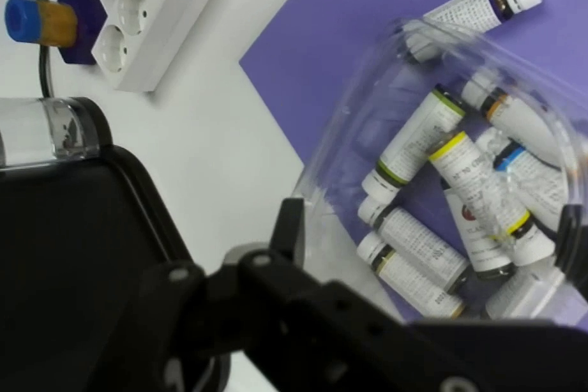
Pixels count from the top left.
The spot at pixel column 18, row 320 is fourteen centimetres above the table.
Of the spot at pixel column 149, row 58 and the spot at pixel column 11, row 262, the spot at pixel column 11, row 262 is higher.
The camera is twenty-nine centimetres above the table.
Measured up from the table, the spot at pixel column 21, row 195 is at ten centimetres.
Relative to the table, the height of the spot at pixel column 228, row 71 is zero centimetres.
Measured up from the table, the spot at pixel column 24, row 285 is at thirteen centimetres.
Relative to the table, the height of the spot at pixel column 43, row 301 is twelve centimetres.
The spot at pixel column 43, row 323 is thirteen centimetres above the table.
